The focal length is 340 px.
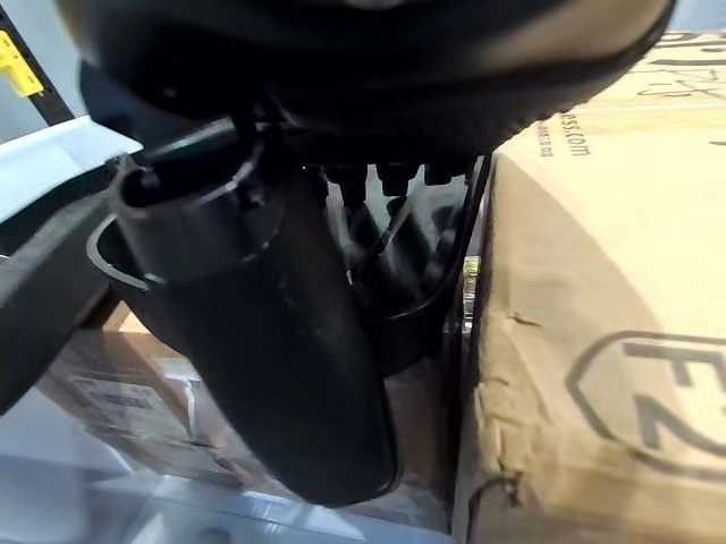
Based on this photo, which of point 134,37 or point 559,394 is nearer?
point 134,37

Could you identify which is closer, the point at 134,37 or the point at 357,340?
the point at 134,37

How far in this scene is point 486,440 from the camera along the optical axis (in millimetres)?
65

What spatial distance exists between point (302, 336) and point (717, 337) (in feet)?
0.267

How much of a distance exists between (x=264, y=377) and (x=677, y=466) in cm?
7.2

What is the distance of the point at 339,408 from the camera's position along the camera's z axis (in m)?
0.069

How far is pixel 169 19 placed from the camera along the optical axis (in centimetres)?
4.0

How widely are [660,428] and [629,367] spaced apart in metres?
0.012

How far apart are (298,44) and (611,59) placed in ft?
0.132

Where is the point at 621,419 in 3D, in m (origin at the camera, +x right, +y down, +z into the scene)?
(0.047, 0.025, 0.062)

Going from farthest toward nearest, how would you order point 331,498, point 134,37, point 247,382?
point 331,498 > point 247,382 > point 134,37

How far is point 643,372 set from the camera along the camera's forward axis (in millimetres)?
67

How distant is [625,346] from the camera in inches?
2.73

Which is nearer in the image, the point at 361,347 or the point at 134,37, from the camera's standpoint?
the point at 134,37

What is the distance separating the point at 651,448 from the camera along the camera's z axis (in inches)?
2.33

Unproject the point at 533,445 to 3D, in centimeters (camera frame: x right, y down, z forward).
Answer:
(3.1, 2.9, 6.2)

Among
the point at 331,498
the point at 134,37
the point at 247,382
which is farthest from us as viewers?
the point at 331,498

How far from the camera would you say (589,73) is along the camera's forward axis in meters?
0.046

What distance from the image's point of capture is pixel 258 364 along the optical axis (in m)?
0.060

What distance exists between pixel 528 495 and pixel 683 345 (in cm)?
4.4

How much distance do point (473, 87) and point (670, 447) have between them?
6.8 cm

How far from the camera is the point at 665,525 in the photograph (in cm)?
5.3

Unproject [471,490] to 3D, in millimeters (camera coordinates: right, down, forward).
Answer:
(21, 39, 65)
